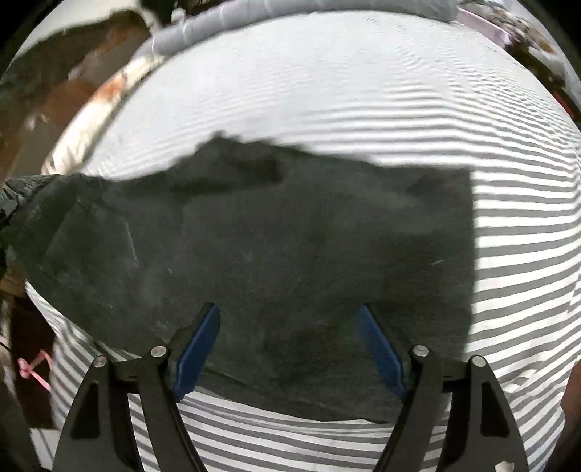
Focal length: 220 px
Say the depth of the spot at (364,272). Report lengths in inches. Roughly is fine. It's roughly 6 in from the lens.
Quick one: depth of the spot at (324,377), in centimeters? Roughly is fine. 14 cm, roughly.
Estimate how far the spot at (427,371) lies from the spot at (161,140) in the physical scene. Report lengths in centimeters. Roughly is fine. Around 40 cm.
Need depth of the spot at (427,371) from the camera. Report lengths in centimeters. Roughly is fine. It's about 6 cm away.
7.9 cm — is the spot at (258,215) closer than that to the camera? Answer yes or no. no
